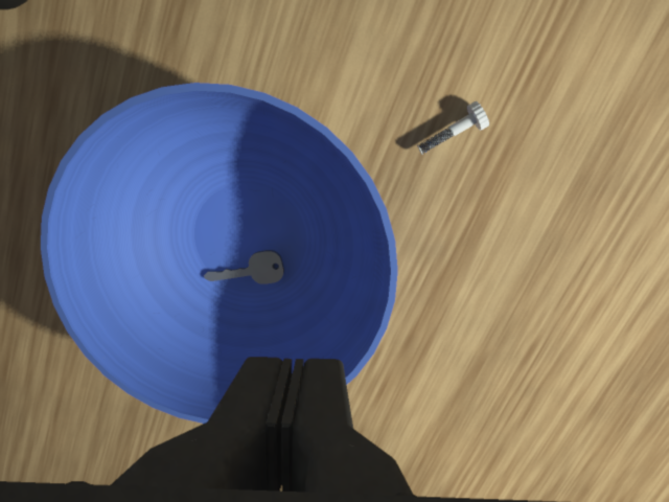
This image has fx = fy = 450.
Determine whether the surface at [165, 438] is positioned farther from the camera than the key seen at [255, 269].
=> Yes
I need to know: is the surface at [438, 195] over 7 inches from the camera?
=> Yes
Find the distance between the key seen at [255, 269] and the surface at [438, 195]. Use inches. Round it. Leave out the unit.
=> 4
How far into the scene is the bolt seen at [458, 127], counting from the camera in inches? Round it. Leave out the unit.
=> 9
If you measured from the camera, would the bowl seen at [202, 213] or the surface at [376, 336] be closer?
=> surface at [376, 336]
In this image, is the surface at [433, 219] over 4.2 inches away from the camera?
=> Yes
Checking: how far is the surface at [271, 61] from my camera right now in inches? Round it. Leave out the unit.
=> 9
Estimate the true distance between the bowl seen at [202, 213] and the bolt seen at [458, 127]. Use inches. Round it. Leave out the unit.
=> 6
